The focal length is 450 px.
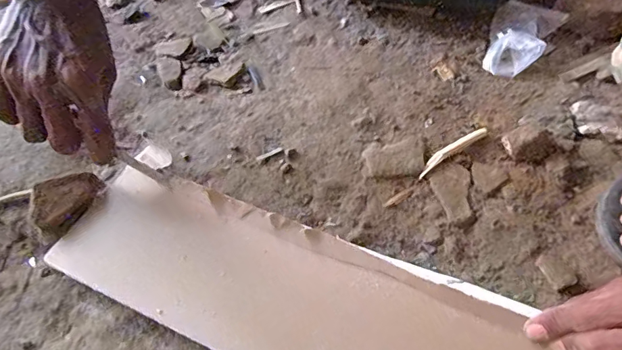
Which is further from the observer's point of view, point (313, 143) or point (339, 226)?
point (313, 143)

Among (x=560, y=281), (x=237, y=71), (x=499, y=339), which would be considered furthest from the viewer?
(x=237, y=71)

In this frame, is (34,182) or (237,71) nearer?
(34,182)

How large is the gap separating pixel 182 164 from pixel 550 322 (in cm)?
32.7

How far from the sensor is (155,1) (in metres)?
0.601

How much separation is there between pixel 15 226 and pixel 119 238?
96 mm

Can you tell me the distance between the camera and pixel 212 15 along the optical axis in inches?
23.05

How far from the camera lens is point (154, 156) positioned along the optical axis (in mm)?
421

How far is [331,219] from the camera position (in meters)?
0.404

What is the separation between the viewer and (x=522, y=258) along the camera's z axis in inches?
14.88

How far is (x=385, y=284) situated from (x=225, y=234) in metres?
0.133

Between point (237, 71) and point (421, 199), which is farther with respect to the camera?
point (237, 71)

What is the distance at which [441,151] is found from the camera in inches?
17.32

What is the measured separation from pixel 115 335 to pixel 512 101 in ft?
1.450

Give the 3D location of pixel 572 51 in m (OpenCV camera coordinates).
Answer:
(0.306, -0.145, 0.529)

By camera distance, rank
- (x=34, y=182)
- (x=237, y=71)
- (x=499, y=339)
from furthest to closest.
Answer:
(x=237, y=71) → (x=34, y=182) → (x=499, y=339)

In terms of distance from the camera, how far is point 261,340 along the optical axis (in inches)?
12.59

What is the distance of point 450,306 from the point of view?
12.84 inches

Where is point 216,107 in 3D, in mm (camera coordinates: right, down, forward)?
(-100, -72, 482)

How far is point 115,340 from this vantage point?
32.8 centimetres

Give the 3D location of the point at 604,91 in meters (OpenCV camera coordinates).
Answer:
(0.317, -0.090, 0.491)

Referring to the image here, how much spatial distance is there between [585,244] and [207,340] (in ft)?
1.045

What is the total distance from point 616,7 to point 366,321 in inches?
18.17
